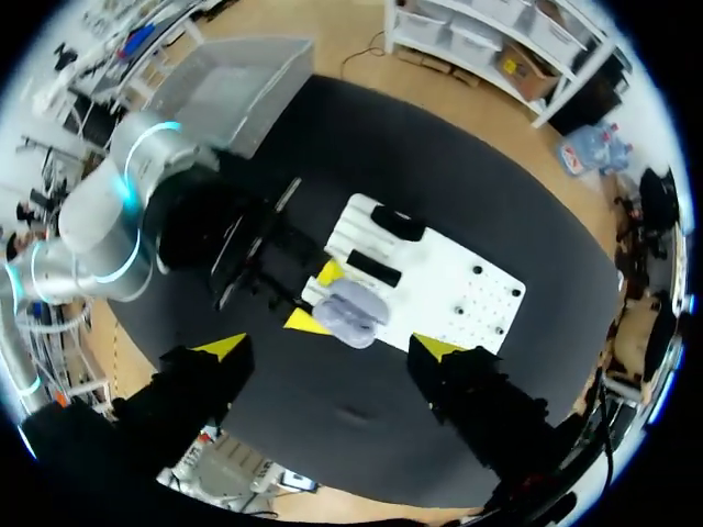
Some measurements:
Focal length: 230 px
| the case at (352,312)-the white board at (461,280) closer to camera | the case |
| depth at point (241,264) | 18.0 centimeters |
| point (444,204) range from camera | 29.4 centimeters |
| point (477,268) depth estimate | 26.9 centimeters |
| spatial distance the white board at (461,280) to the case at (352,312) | 19.5 centimeters |
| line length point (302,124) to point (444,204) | 25.1 centimeters |
